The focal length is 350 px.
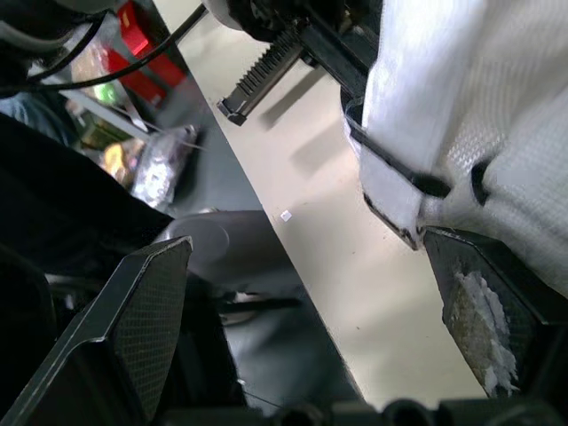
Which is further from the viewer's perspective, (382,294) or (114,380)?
(382,294)

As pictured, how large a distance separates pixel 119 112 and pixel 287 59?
4.495 ft

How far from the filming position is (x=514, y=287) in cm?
6.2

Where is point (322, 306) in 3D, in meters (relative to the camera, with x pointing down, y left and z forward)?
(0.040, -0.016, 0.153)

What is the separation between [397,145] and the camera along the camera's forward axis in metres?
0.090

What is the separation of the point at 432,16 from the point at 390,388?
12.1 centimetres

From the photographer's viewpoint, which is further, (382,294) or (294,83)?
(294,83)

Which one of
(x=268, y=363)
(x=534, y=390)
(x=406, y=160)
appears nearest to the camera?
(x=534, y=390)

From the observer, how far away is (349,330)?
143mm

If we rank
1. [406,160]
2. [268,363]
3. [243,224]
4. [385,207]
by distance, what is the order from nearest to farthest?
[406,160], [385,207], [243,224], [268,363]

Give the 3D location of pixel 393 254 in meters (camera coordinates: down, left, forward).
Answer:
(0.016, -0.044, 0.142)

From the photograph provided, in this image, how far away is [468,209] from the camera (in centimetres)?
8.4

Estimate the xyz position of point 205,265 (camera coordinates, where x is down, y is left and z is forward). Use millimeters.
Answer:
(49, 79, 338)

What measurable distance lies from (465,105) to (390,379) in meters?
0.103

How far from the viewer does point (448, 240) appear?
86 mm

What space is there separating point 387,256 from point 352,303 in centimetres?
2.5

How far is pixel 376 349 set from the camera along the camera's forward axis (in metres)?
0.135

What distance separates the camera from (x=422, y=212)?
99 millimetres

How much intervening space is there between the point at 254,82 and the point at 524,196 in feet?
0.386

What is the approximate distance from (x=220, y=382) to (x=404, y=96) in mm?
270

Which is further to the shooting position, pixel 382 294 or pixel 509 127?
pixel 382 294

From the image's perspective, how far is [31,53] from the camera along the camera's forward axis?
220 mm

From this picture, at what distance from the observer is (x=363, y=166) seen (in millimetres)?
122
